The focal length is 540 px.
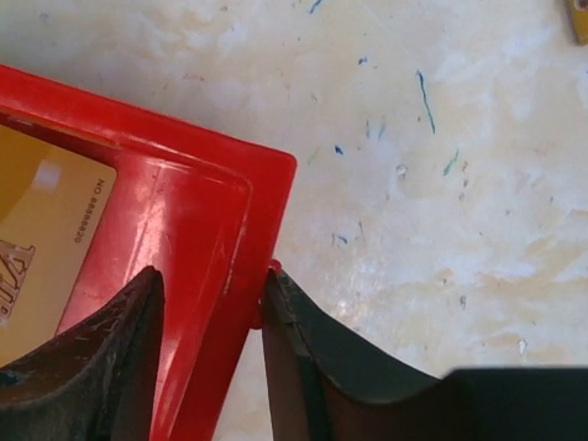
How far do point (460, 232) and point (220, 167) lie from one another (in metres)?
0.12

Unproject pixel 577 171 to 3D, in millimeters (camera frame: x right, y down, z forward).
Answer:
(110, -20, 223)

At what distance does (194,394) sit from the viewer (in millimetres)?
137

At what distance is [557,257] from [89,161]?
0.595ft

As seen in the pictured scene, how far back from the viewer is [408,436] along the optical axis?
48 millimetres

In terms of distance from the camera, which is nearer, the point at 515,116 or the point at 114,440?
the point at 114,440

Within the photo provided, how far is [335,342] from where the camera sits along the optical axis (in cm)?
9.2

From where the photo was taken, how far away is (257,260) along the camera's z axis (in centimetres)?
13.5

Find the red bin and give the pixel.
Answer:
(222, 187)

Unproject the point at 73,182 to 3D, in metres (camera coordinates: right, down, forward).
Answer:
(-0.068, -0.012, 0.156)

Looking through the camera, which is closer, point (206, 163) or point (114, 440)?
point (114, 440)

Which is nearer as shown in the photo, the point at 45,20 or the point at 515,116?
the point at 45,20

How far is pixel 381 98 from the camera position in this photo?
0.21 m

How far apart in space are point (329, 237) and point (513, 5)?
0.378 feet

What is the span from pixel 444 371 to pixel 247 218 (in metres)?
0.13

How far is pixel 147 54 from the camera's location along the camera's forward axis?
19.6cm

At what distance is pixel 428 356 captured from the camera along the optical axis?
0.718 ft

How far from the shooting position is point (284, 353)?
0.324 ft
